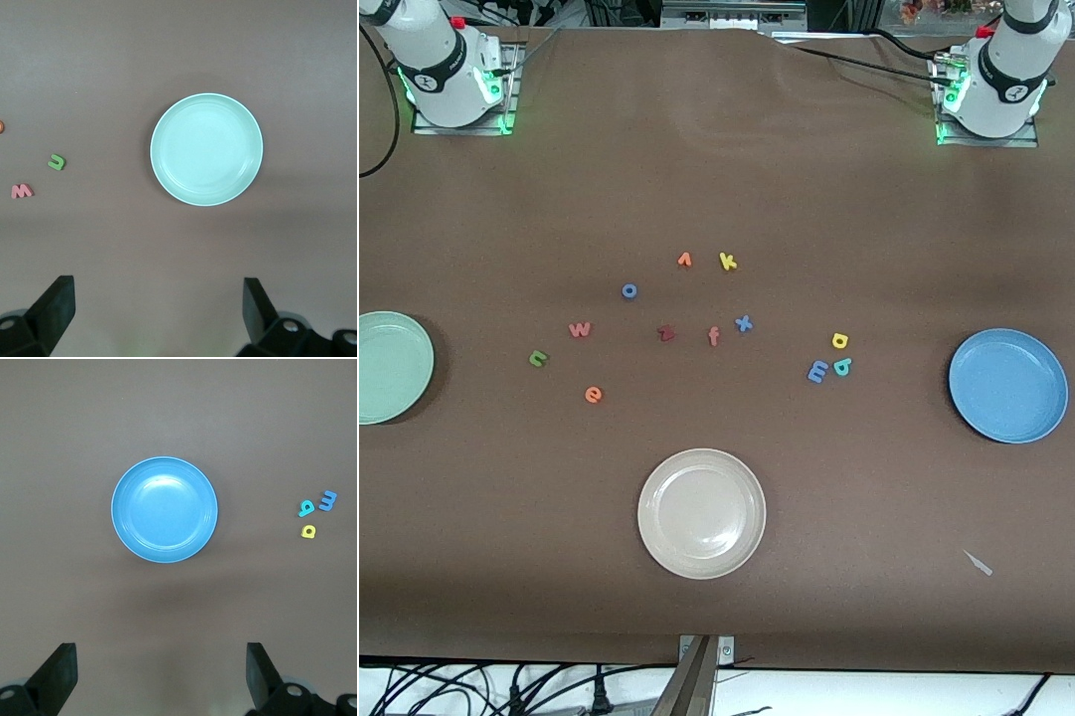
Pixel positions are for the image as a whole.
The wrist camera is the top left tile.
- How should the jaws travel relative to themselves to get to the green plate @ [207, 149] (inches)?
- The fingertips need to go 2.5 inches to the right, 2.9 inches up and 14.5 inches forward.
